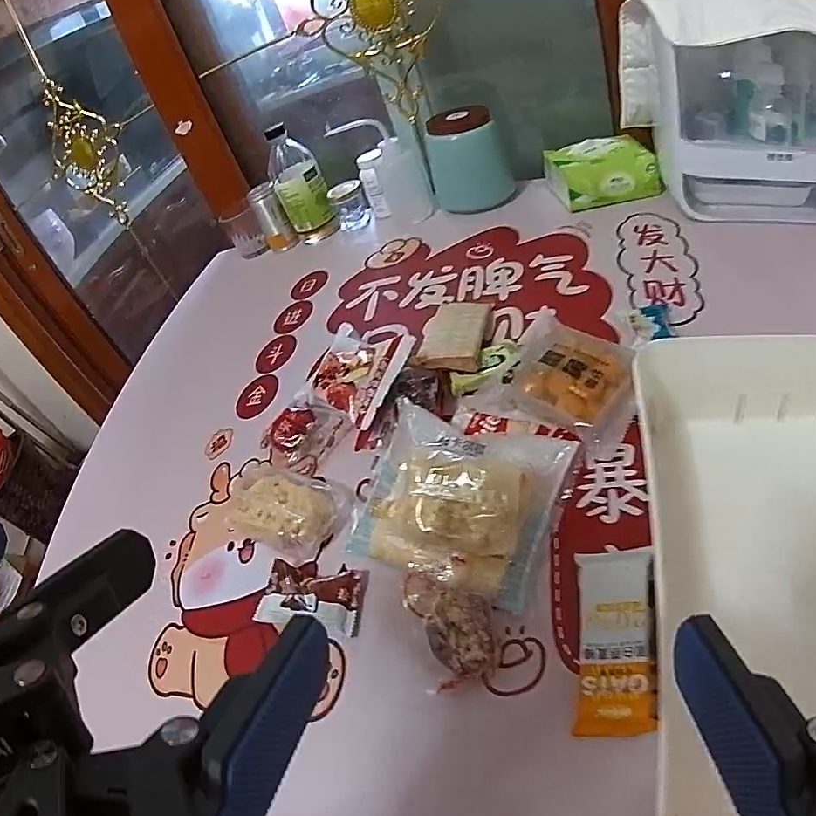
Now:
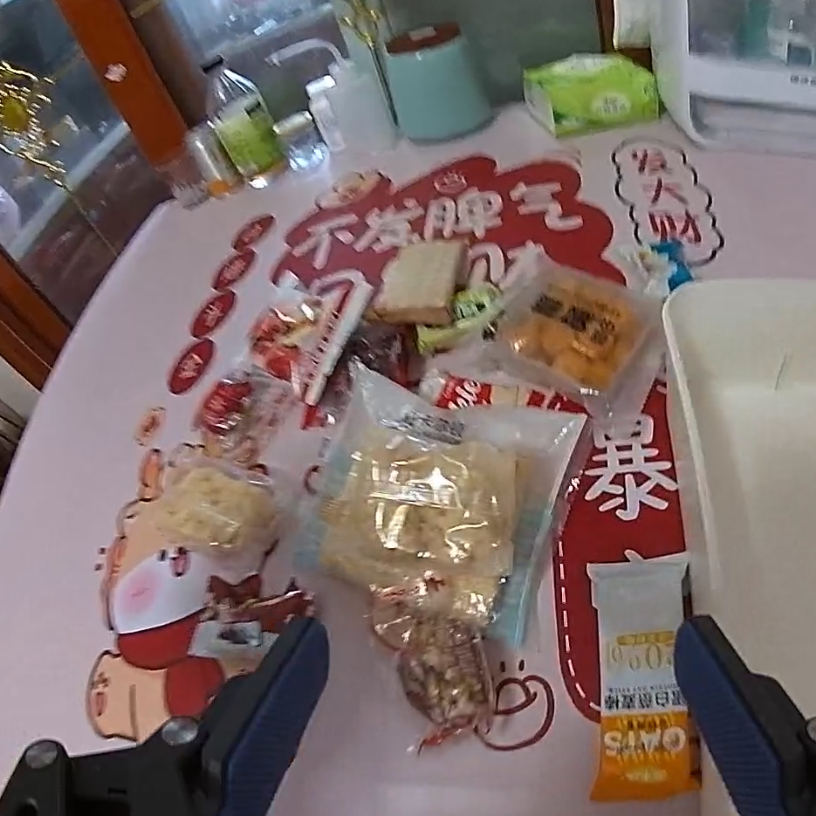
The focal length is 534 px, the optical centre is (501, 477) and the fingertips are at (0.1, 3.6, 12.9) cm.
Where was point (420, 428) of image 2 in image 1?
[451, 447]
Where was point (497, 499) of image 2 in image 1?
[506, 497]
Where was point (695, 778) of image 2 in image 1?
[654, 720]
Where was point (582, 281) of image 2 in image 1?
[582, 339]
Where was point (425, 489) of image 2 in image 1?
[454, 487]
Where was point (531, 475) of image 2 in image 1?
[535, 486]
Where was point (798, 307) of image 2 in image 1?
[745, 356]
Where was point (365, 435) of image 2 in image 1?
[408, 451]
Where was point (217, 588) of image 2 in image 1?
[281, 569]
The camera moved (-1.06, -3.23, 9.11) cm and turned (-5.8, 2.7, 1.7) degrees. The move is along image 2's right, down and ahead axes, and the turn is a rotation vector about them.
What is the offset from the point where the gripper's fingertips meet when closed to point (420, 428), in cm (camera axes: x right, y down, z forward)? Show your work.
In image 1: (451, 447)
Lens distortion: small
Corrected for the turn = (451, 447) rotated by (5.8, -2.7, -1.7) degrees = (423, 394)
Shift in y = 394 - 428 = -34 px
Pixels from centre = 394 - 477 = -83 px
Depth = (focal length · move down - pixels from centre · move ahead) / shift = (534 · (-3.23) - (-83) · 9.11) / (-34) = (-1724.82 - (-756.13)) / (-34) = -968.69 / (-34) = 28.5 cm
Right of the camera = (x - centre x) · depth / focal length = (420 - 501) · 28.5 / 534 = -4.3 cm
Down from the camera = (y - centre y) · depth / focal length = (428 - 477) · 28.5 / 534 = -2.6 cm
From the fingertips = (right, down, depth) - fingertips = (-4.3, -2.6, 28.5) - (0.1, 3.6, 12.9) = (-4.4, -6.2, 15.6) cm
Is that point where the fingertips would close? no
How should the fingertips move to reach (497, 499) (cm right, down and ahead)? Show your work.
In image 1: (506, 497)
Lens distortion: small
Corrected for the turn = (506, 497) rotated by (5.8, -2.7, -1.7) degrees = (481, 443)
Shift in y = 443 - 499 = -56 px
Pixels from centre = 443 - 477 = -34 px
Depth = (focal length · move down - pixels from centre · move ahead) / shift = (534 · (-3.23) - (-34) · 9.11) / (-56) = (-1724.82 - (-309.74)) / (-56) = -1415.08 / (-56) = 25.3 cm
Right of the camera = (x - centre x) · depth / focal length = (497 - 501) · 25.3 / 534 = -0.2 cm
Down from the camera = (y - centre y) · depth / focal length = (499 - 477) · 25.3 / 534 = 1.0 cm
From the fingertips = (right, down, depth) - fingertips = (-0.2, 1.0, 25.3) - (0.1, 3.6, 12.9) = (-0.3, -2.6, 12.4) cm
Is that point where the fingertips would close? no
